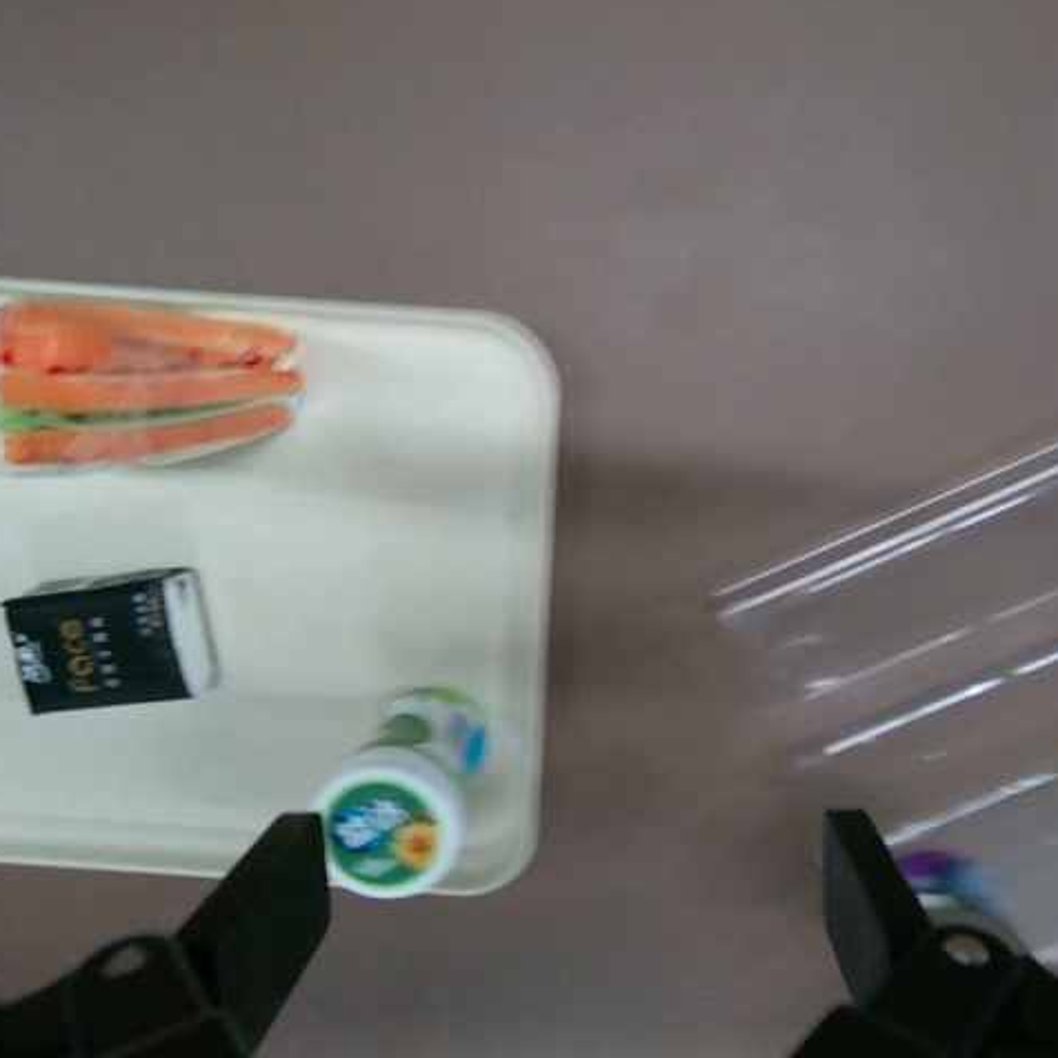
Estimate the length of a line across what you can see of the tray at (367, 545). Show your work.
Real size ≈ 27.3 cm
Edge pixels: (204, 874), (244, 296)
Size in the image = √((244 − 204)² + (874 − 296)²) = 579 px
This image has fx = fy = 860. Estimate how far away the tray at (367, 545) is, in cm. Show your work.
Distance = focal length × real size / size in the image = 860 × 27.3 / 579 = 40.5 cm
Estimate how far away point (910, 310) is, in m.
0.363
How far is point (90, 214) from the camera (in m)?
0.357
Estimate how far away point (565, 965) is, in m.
0.427
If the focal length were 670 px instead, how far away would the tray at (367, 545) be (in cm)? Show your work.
Distance = focal length × real size / size in the image = 670 × 27.3 / 579 = 31.6 cm
